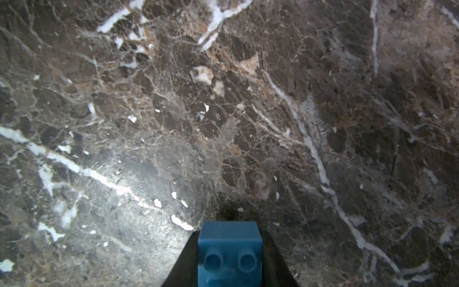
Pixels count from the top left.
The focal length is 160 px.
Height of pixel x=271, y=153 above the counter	0.0 centimeters
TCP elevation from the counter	2.5 centimeters
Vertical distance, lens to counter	12.0 centimeters
